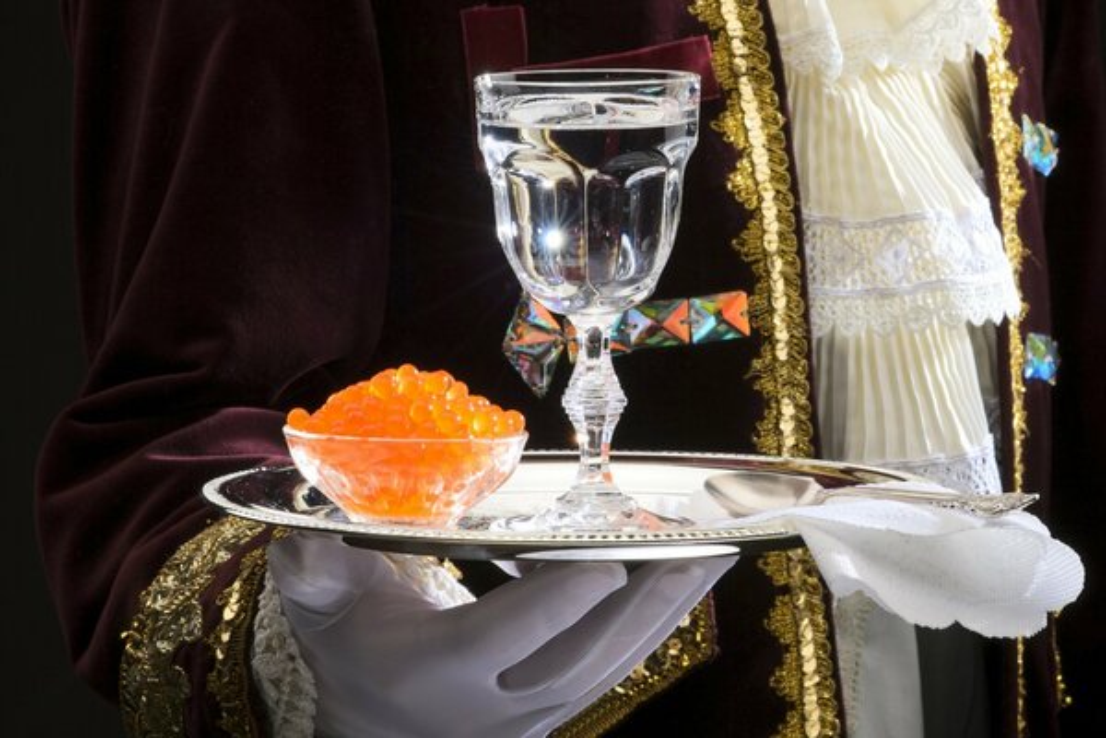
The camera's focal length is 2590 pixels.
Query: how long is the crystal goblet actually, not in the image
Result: 165 mm
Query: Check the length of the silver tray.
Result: 254 mm
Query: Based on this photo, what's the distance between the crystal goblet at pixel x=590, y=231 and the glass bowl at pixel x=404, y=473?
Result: 113 mm
